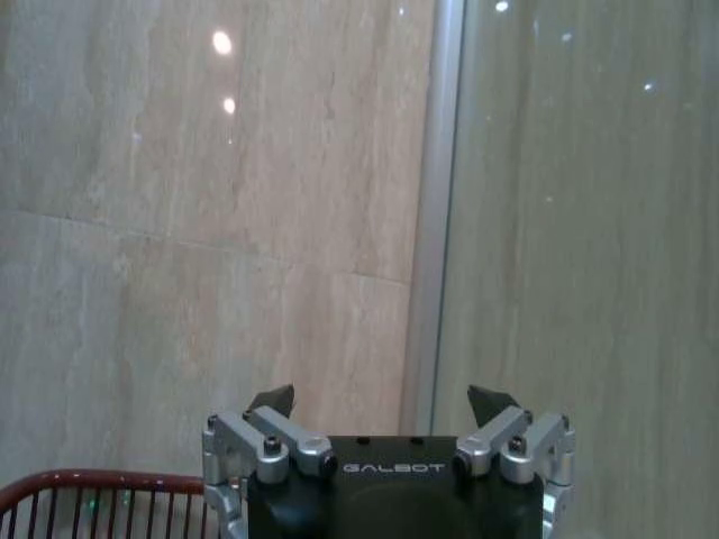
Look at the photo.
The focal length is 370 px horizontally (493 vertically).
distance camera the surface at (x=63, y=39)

~0.395 meters

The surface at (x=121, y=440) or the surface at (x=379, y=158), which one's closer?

the surface at (x=121, y=440)

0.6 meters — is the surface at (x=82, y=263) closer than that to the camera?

yes

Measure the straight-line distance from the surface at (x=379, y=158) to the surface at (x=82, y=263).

~0.366 meters

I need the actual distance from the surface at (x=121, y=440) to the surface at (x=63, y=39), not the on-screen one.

~0.334 meters

